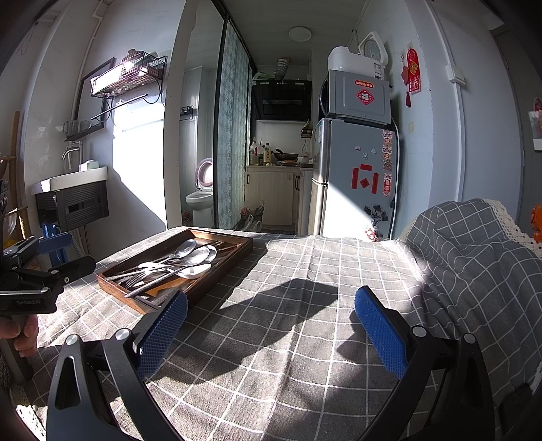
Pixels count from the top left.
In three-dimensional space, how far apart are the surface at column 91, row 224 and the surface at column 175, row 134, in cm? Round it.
around 76 cm
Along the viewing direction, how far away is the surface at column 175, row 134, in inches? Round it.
around 31 in
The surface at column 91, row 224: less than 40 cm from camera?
no
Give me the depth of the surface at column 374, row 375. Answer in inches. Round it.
around 6 in
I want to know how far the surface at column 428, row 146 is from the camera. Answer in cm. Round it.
around 63 cm
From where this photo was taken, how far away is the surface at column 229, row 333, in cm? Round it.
around 22 cm
